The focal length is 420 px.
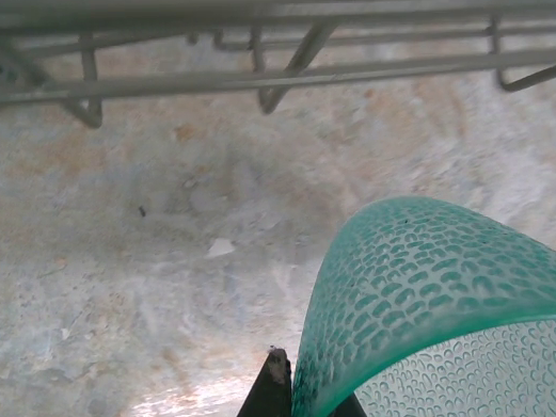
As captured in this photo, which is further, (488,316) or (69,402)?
(69,402)

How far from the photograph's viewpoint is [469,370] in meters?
0.126

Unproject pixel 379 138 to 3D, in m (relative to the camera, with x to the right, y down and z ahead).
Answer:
(0.051, -0.035, 0.210)

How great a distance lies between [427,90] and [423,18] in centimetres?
3.7

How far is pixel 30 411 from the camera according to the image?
0.598 feet

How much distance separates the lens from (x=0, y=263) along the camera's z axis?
181mm

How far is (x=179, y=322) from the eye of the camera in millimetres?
193

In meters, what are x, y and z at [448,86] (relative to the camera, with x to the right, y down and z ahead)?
(0.089, -0.063, 0.217)

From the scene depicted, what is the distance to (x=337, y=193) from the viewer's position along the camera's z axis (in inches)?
8.11

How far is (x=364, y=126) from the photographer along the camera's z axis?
8.22 inches

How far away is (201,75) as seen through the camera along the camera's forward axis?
7.73 inches

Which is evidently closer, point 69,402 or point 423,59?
point 69,402

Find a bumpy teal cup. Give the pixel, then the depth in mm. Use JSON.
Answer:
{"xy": [456, 321], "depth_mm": 68}

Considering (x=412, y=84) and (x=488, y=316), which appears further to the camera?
(x=412, y=84)

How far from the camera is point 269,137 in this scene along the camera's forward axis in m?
0.201

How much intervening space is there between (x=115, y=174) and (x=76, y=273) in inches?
1.85

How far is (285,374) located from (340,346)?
0.012m

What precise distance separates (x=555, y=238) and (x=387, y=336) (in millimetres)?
206
